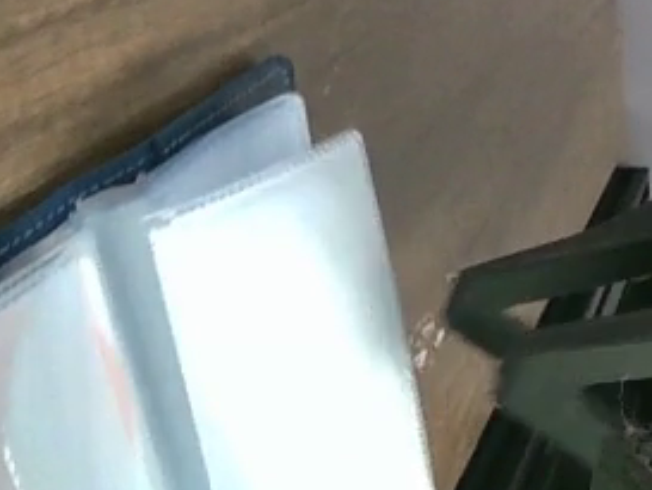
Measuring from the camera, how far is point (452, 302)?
0.215 meters

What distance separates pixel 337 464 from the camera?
208 mm

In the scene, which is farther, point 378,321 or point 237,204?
point 378,321

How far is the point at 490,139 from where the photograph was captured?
0.388 m

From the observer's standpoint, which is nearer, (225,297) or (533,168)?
(225,297)

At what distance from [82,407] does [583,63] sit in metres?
0.445

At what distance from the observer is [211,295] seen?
17.4cm

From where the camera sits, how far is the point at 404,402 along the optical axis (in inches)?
8.81

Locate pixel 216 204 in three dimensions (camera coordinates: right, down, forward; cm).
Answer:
(-2.0, -0.8, 17.3)

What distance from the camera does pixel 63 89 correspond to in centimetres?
16.6

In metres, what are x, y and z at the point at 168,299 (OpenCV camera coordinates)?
(-0.028, 0.010, 0.168)

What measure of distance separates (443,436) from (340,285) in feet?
0.543

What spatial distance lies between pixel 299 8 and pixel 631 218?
0.323 feet

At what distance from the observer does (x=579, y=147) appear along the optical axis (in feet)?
1.741

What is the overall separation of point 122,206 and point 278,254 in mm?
35

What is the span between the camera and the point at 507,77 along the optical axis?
0.406m

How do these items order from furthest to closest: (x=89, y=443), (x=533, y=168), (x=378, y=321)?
(x=533, y=168) > (x=378, y=321) > (x=89, y=443)

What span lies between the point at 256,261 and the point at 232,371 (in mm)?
21

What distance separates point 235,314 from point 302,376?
0.080ft

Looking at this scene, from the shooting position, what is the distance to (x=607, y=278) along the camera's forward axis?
22.2 cm

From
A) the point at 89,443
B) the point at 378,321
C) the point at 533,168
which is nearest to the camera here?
the point at 89,443

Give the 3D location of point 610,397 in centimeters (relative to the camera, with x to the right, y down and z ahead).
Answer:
(5.9, 3.1, 20.1)

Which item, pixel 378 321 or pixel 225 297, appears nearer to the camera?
pixel 225 297
